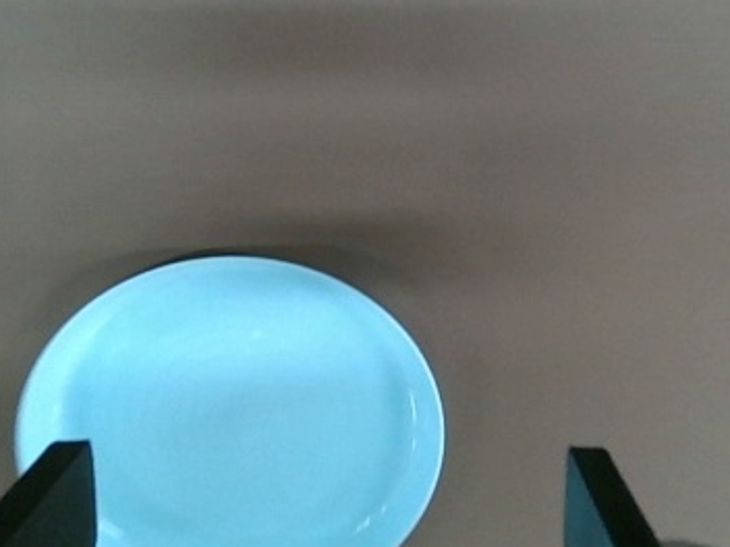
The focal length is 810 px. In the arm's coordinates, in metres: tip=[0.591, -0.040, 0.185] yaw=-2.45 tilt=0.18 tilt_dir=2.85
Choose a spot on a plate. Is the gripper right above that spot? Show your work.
Plate: pixel (254, 405)
Where the gripper would land: (316, 204)
Error right in the image ≈ -0.032 m
Error up in the image ≈ -0.093 m
Image right, in the arm's axes = (cos(yaw), sin(yaw)) = (cos(-2.45), sin(-2.45)) = (-0.770, -0.638)
Image up, in the arm's axes = (-sin(yaw), cos(yaw)) = (0.638, -0.770)
Move = error right × image right + error up × image up = -0.032 × (-0.770, -0.638) + (-0.093) × (0.638, -0.770) = (-0.035, 0.092) m
New position = tip + move = (0.591, -0.040) + (-0.035, 0.092) = (0.556, 0.052) m
Distance to move = √((-0.035)² + 0.092²) = 0.098 m
Lined up (within 0.02 m)? 0.098 ≥ 0.02, so no
